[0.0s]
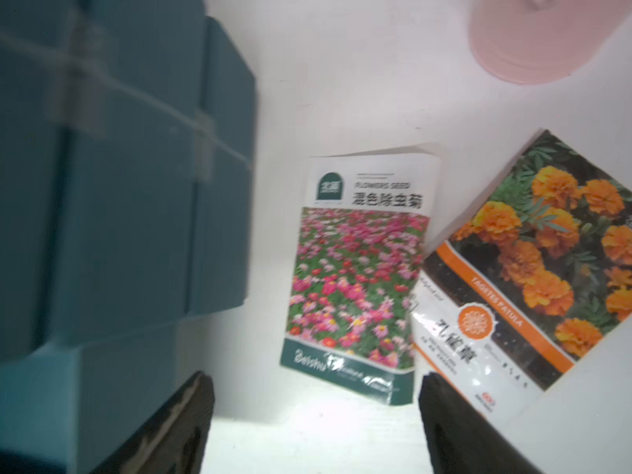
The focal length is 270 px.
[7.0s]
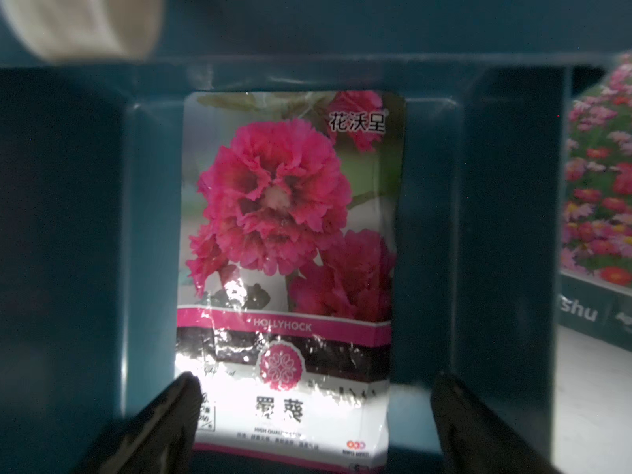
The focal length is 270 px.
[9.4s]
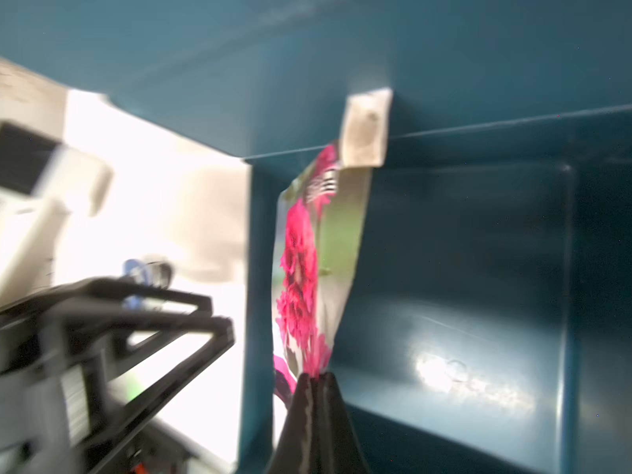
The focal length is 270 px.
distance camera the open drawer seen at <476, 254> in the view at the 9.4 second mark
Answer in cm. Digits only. 16.9
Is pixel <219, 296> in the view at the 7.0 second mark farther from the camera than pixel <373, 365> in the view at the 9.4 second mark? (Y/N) N.
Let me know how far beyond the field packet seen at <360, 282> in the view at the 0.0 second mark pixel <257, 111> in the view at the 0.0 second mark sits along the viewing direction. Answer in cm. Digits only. 5.1
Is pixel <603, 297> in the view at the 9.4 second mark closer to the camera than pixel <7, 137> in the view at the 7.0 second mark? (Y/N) N.
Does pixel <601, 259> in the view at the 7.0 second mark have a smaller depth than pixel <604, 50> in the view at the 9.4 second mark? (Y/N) N.
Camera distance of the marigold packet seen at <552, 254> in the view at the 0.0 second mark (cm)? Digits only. 18.7
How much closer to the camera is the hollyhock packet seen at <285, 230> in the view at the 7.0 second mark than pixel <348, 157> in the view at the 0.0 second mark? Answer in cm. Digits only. 9.4
